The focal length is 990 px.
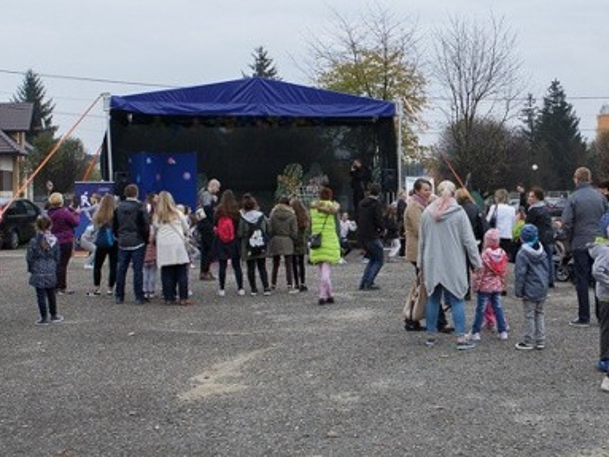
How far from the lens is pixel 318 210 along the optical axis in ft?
46.0

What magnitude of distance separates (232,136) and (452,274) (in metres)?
14.1

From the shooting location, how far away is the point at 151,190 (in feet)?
75.0

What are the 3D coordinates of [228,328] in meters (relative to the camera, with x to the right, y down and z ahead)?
(-0.85, 1.14, 11.77)

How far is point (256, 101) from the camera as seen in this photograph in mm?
22420

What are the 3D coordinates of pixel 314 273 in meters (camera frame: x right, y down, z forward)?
(0.21, 0.84, 19.25)

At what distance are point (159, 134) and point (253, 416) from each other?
53.4ft

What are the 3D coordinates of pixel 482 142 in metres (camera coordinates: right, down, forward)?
(7.12, -3.42, 39.07)

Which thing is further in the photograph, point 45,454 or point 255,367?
point 255,367

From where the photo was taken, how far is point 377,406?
7.43 metres

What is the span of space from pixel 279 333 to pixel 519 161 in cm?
4720

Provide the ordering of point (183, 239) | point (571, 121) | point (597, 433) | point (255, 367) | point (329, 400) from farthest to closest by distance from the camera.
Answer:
1. point (571, 121)
2. point (183, 239)
3. point (255, 367)
4. point (329, 400)
5. point (597, 433)

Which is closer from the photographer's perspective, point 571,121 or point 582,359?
point 582,359

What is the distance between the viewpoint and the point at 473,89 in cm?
3788

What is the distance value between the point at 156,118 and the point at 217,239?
7118 mm

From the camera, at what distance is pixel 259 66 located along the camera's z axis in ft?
210

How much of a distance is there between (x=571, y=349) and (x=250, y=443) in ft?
13.5

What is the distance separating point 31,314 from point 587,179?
24.4ft

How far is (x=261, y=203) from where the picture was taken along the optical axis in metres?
23.9

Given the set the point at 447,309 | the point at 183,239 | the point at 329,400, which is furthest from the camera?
the point at 183,239

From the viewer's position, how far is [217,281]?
58.3 feet

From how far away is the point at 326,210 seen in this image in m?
14.0

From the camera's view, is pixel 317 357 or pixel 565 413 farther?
pixel 317 357
